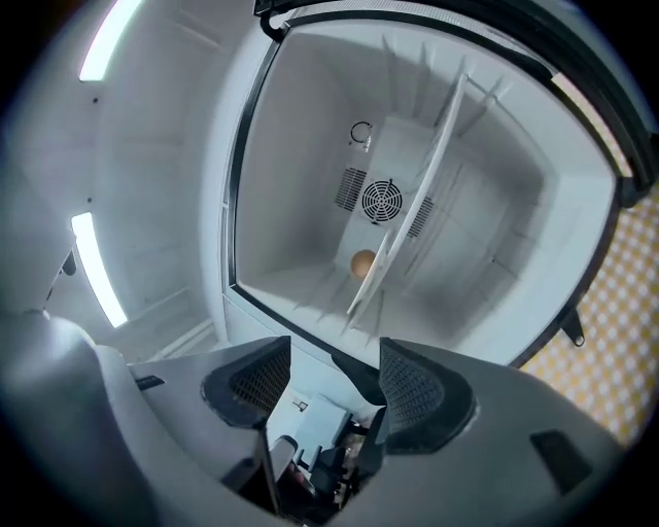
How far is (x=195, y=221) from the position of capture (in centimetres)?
153.6

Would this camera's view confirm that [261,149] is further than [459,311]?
No

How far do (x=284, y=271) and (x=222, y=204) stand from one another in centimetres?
145.4

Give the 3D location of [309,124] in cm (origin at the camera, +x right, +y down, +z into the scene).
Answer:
(-3.4, -22.0, 19.5)

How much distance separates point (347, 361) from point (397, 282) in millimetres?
222

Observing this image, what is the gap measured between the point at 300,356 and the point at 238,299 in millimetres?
962

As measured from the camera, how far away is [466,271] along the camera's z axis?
0.275 metres

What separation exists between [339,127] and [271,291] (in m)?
0.344

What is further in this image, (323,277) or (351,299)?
(323,277)

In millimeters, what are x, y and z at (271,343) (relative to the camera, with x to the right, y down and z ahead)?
(-32, 43, 76)

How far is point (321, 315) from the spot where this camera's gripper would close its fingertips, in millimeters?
133

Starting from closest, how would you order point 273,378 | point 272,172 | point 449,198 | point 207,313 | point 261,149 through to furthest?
point 273,378 < point 261,149 < point 272,172 < point 449,198 < point 207,313

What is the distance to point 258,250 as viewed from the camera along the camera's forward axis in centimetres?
24.5

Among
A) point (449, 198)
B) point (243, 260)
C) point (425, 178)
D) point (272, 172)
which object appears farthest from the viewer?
point (449, 198)

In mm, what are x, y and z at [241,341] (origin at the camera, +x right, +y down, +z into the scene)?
(-1350, 1167, 2030)

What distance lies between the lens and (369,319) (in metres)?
0.257

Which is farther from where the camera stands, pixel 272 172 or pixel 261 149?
pixel 272 172

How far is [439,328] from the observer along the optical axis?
27.5 cm

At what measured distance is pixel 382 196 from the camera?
290 millimetres

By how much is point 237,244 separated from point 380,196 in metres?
0.273

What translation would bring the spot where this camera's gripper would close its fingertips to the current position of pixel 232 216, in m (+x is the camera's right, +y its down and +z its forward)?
(-0.131, -0.119, 0.085)

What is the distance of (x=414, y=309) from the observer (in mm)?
317

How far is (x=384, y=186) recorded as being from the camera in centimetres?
28.4

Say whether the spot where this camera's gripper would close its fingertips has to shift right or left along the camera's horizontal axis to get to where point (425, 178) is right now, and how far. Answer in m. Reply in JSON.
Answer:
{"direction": "right", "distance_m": 0.102}

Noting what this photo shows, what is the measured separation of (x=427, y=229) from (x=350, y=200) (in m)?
0.176

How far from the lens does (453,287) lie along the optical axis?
29.7 centimetres

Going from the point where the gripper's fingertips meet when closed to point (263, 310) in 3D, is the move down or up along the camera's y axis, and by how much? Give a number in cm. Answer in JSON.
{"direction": "down", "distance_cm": 2.3}
